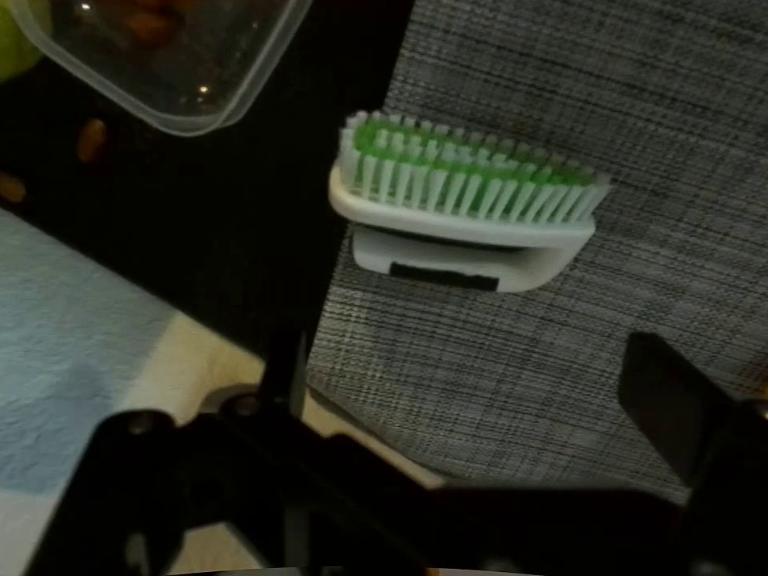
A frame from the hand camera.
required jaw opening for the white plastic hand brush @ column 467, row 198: 6 cm
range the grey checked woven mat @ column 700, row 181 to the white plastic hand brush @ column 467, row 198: 10 cm
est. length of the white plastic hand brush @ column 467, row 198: 10 cm
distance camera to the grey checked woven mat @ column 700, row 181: 24 cm
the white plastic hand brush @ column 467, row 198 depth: 22 cm
